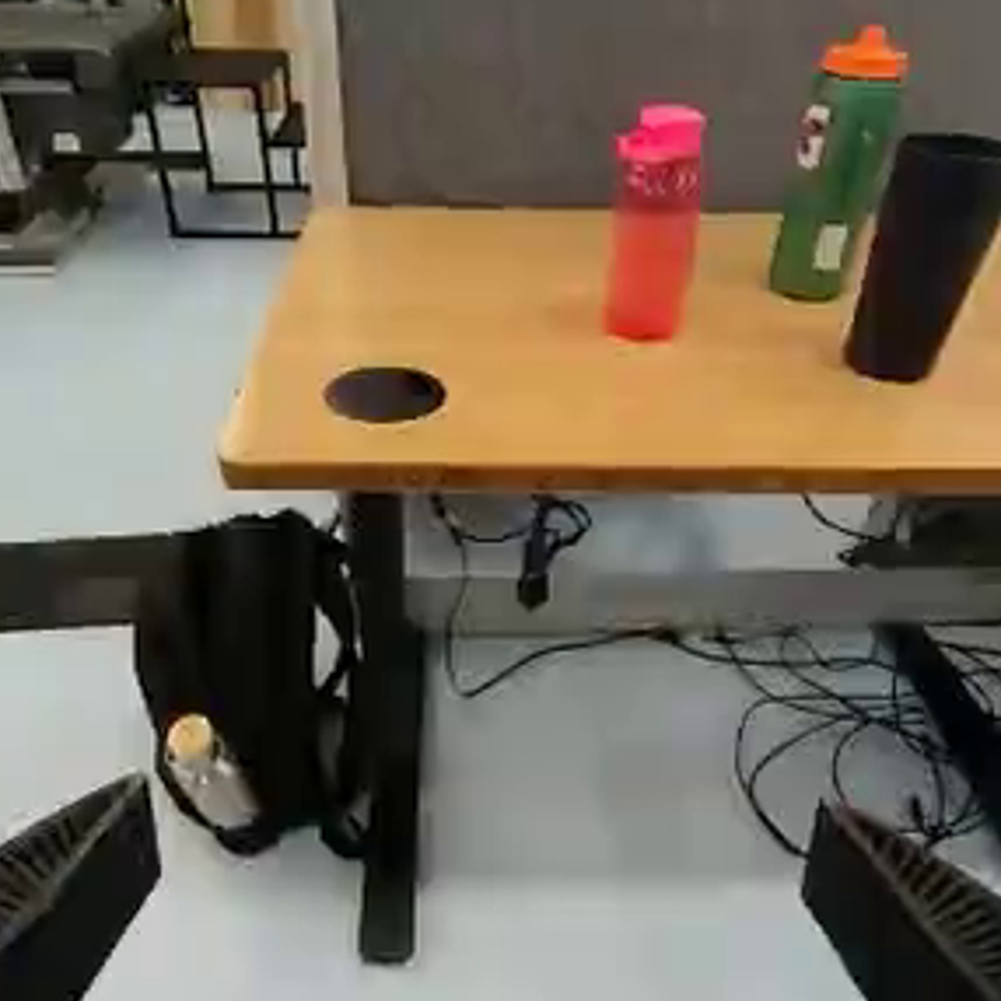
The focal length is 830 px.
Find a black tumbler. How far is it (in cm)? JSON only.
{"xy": [936, 260], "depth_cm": 61.0}
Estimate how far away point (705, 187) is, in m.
1.041
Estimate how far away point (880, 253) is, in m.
0.635
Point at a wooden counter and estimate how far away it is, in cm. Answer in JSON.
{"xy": [554, 414], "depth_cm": 62.4}
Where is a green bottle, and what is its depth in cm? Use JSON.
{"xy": [831, 197], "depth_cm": 74.8}
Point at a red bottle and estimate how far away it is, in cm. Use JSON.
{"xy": [656, 236], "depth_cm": 67.6}
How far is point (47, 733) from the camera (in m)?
1.275
